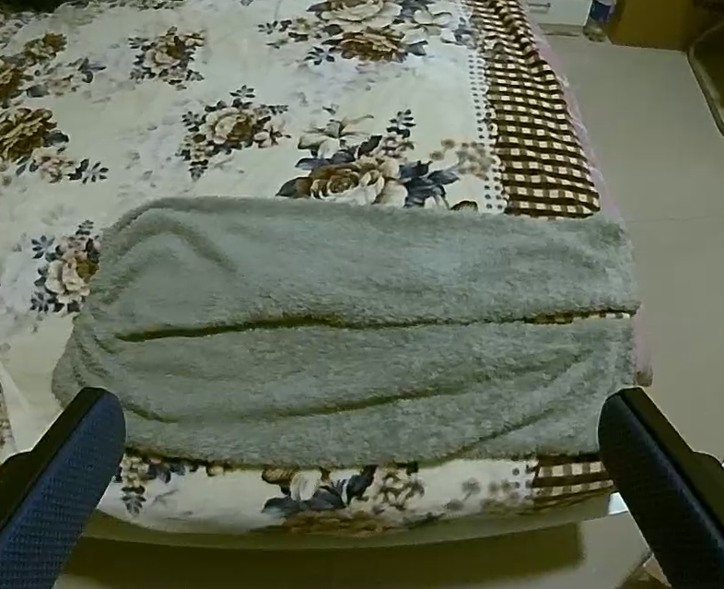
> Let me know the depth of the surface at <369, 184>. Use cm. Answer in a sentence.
The camera is separated from the surface at <369, 184> by 96.0 cm.
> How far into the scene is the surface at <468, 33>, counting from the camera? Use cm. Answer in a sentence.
From the lens, the surface at <468, 33> is about 117.2 cm away.
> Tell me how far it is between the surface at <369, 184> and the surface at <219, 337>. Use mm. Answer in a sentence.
A straight line from the surface at <369, 184> to the surface at <219, 337> would be 369 mm long.
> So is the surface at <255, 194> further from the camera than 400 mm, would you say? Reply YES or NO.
YES
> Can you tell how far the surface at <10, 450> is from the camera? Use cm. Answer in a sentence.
The camera sees the surface at <10, 450> at a depth of 73.1 cm.
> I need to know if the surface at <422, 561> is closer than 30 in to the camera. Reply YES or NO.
NO
